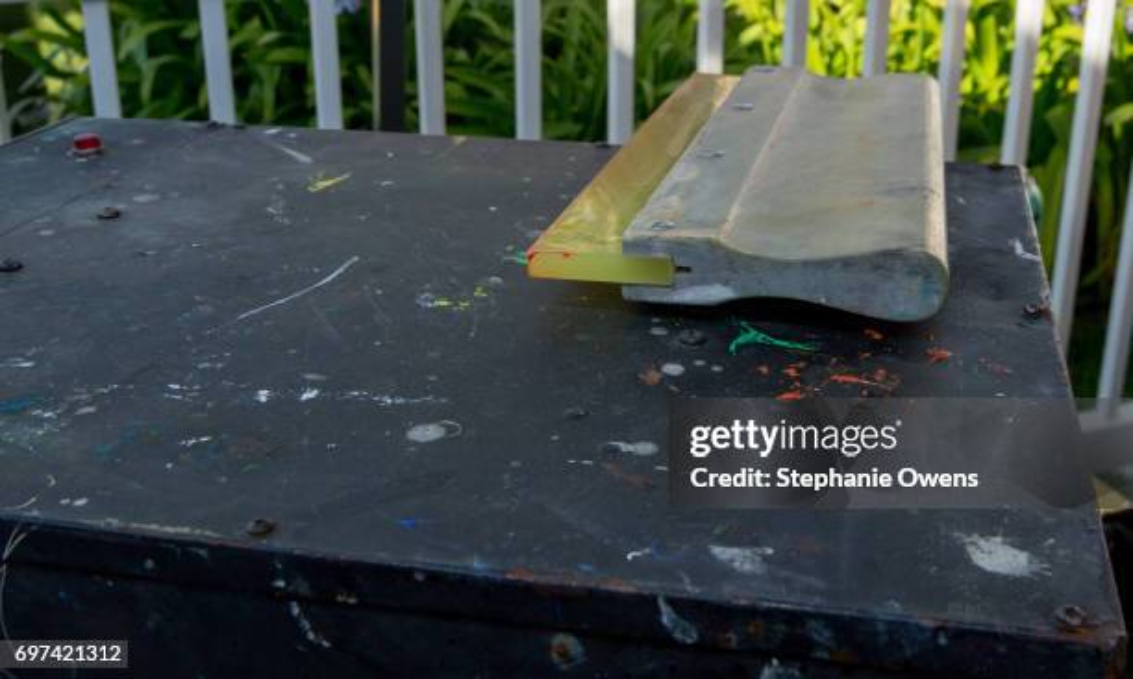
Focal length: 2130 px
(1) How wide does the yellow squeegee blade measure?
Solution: Roughly 4.3 centimeters.
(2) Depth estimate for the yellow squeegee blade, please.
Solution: Roughly 75.9 centimeters.
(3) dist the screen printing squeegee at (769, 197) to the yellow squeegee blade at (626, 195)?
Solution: Roughly 5.6 centimeters.
